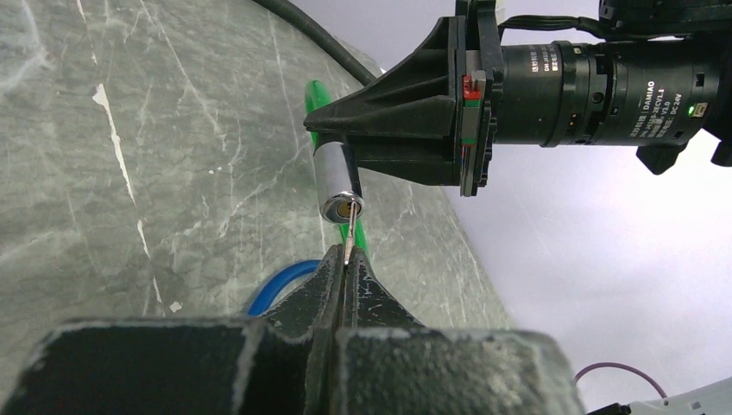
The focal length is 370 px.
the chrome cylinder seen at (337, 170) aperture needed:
2.0 centimeters.
